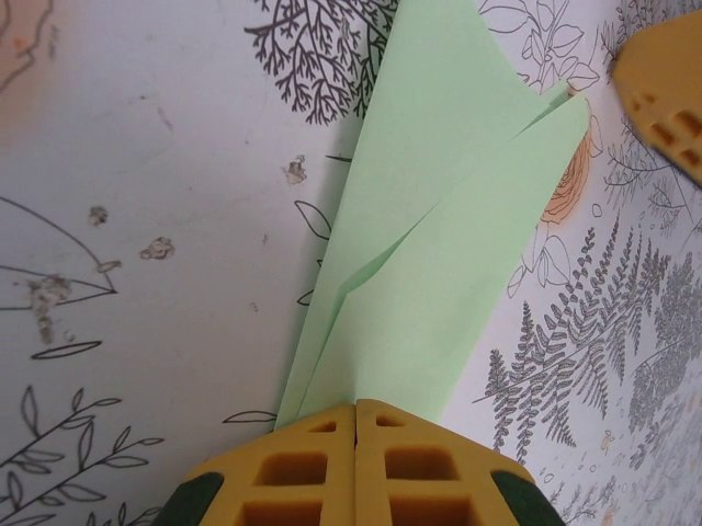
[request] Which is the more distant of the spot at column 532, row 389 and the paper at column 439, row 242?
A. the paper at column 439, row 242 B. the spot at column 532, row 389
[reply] B. the spot at column 532, row 389
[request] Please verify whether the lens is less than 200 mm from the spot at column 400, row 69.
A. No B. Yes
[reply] B. Yes
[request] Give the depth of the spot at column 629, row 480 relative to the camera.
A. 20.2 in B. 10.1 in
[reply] B. 10.1 in
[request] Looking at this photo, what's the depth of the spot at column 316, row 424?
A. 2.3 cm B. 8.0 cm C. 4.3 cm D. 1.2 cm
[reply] B. 8.0 cm
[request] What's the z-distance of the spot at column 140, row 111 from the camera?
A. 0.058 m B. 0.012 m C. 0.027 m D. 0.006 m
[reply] A. 0.058 m
